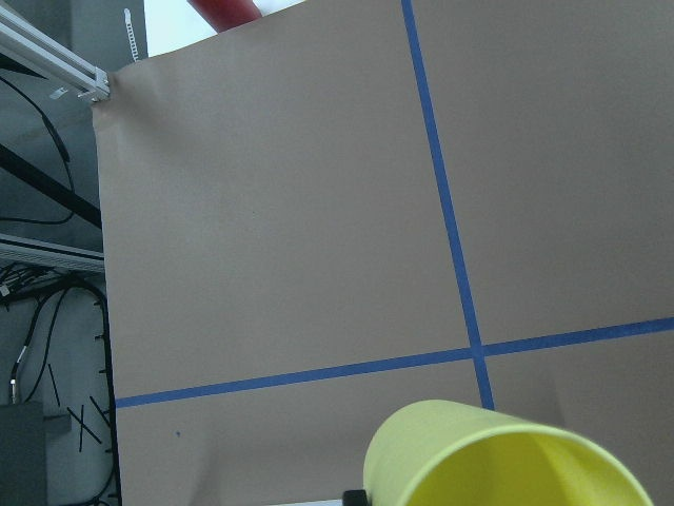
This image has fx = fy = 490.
[INFO] point (263,440) z distance from camera: 48.5 cm.
[INFO] 3D distance between point (12,482) and point (387,453): 145.0 cm.
[INFO] depth at point (45,46): 52.9 cm.
[INFO] depth to point (12,482): 123.6 cm.
[INFO] point (45,46) distance from point (263,440): 47.8 cm.
[INFO] point (362,272) z-depth: 47.8 cm.
